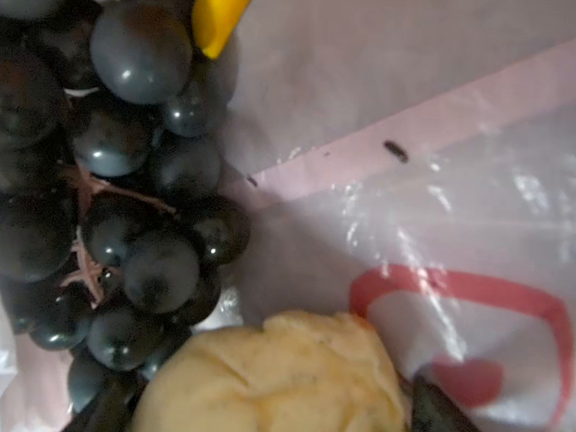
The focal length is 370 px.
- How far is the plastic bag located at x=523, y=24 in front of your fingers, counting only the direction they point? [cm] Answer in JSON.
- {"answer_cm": 0.6}
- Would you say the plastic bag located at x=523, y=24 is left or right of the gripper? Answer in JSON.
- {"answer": "right"}
